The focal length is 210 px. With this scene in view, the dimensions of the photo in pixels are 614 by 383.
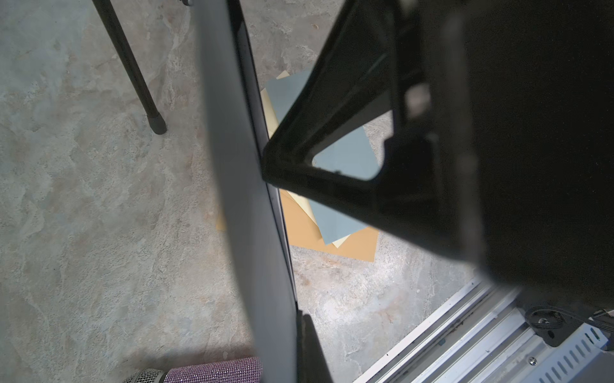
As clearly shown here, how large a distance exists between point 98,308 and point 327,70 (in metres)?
0.36

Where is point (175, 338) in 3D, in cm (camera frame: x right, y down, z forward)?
(-15.4, 16.1, 27.0)

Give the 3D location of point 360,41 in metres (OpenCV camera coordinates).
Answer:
(0.019, -0.046, 0.065)

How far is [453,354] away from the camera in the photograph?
28.4cm

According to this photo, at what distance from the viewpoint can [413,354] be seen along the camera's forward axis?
11.40 inches

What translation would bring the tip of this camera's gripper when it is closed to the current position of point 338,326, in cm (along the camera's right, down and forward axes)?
(5.3, 10.4, 18.7)

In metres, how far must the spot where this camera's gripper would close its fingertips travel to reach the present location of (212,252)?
0.21

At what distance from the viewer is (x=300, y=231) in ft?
0.94

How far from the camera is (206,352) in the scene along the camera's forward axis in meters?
0.27

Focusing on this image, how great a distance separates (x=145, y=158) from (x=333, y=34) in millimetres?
297

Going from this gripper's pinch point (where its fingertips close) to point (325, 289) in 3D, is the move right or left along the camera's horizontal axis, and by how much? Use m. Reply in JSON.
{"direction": "right", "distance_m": 0.036}

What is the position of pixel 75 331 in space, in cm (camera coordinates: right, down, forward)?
(-27.5, 15.0, 26.4)

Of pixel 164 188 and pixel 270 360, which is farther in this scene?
pixel 164 188

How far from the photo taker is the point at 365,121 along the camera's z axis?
0.270 ft

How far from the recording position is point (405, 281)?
0.29m

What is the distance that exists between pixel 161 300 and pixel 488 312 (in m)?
0.43

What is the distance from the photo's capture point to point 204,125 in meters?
0.29

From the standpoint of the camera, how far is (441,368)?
0.28 m

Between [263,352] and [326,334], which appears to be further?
[326,334]

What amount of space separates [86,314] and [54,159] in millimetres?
189

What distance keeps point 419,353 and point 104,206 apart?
45.3 cm

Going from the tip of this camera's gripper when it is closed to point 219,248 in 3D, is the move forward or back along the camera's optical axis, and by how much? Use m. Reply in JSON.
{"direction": "forward", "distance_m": 0.184}

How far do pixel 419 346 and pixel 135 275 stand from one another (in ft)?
1.26

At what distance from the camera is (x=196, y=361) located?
27.0cm

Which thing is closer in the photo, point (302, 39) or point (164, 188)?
point (164, 188)
